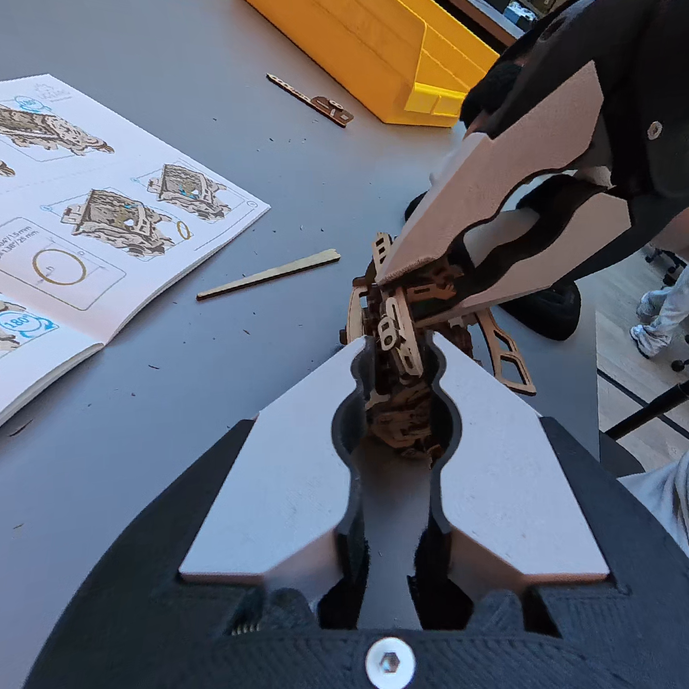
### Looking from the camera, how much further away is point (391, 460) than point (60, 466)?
Point (391, 460) is farther by 4.7 cm.

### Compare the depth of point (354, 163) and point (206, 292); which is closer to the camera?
point (206, 292)

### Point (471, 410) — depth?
It's about 9.3 cm away.

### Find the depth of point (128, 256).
About 20.5 cm.

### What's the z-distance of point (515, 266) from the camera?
About 16.3 cm from the camera.

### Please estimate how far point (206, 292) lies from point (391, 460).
12.1 cm

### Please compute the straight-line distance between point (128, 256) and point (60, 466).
That's roughly 9.8 cm.

